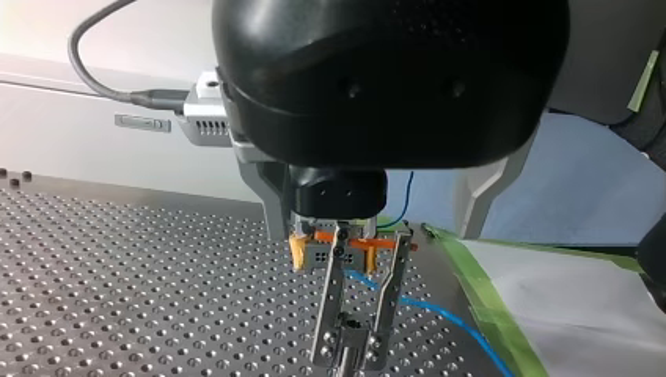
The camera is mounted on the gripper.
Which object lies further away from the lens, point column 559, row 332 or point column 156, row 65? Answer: point column 156, row 65
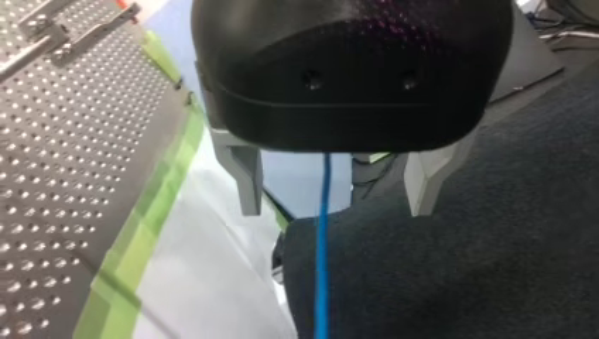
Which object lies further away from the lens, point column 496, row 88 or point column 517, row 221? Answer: point column 496, row 88
